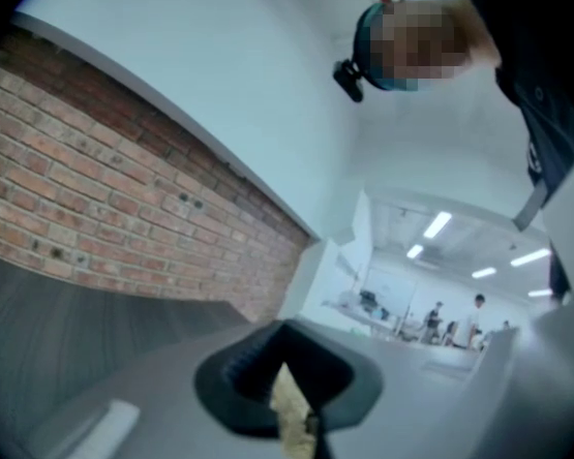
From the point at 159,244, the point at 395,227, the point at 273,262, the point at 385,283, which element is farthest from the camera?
the point at 395,227

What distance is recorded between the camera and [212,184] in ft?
2.052

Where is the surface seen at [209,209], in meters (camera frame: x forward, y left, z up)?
(0.636, 0.336, 0.093)

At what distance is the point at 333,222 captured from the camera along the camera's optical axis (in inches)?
53.77

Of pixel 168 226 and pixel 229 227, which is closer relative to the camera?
pixel 168 226

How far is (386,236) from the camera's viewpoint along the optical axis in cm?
456.4

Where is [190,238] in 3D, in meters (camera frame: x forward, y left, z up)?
(0.590, 0.404, -0.031)

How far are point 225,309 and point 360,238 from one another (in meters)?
2.725

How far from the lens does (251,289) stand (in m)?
0.949

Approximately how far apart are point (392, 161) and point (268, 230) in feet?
4.712

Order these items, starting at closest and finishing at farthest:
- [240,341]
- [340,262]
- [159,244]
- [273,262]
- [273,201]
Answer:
[240,341], [159,244], [273,201], [273,262], [340,262]

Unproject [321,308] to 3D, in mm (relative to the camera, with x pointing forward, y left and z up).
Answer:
(1508, -368, -834)

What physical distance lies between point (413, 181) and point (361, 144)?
0.741m

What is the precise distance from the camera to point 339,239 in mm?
1466

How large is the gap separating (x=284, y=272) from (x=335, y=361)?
1.211 metres

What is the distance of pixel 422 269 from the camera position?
181.66 inches

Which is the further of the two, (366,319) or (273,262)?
(366,319)

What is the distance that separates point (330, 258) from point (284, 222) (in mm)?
670

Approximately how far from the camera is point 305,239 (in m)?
1.386

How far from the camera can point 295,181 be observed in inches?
34.65

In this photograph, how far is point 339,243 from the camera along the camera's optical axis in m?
1.562

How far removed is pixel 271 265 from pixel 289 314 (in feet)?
1.830

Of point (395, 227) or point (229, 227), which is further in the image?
point (395, 227)
